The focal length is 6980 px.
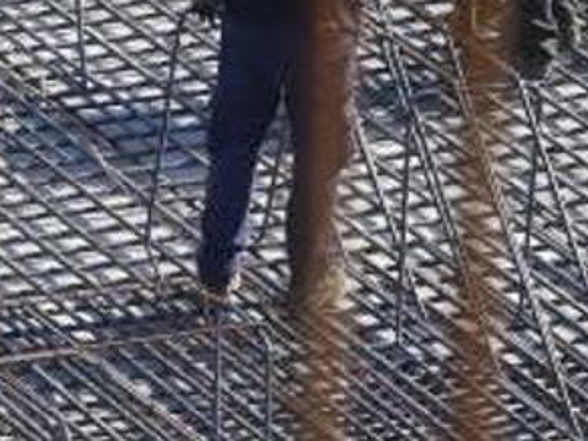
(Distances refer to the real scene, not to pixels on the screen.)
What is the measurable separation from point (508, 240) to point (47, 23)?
2.05 metres

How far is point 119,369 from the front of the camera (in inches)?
603

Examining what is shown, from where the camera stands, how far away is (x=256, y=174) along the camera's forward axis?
1635cm

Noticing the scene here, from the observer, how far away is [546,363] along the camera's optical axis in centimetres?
1540

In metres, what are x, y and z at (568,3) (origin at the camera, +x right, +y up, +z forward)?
(0.66, 0.52, 16.77)

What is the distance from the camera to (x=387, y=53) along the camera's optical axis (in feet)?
53.9

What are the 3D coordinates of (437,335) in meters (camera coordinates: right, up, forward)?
(0.32, -0.26, 15.57)

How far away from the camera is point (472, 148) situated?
30.0ft

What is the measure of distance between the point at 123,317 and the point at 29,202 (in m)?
0.65

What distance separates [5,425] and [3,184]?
125cm

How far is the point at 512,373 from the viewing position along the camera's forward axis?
15.4m

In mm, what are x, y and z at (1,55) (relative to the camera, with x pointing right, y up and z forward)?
(-704, 398, 16788)

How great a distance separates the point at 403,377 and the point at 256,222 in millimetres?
855

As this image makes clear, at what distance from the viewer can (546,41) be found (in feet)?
54.4

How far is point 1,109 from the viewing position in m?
16.5

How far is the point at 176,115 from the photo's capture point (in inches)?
657

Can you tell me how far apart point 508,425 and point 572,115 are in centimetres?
171
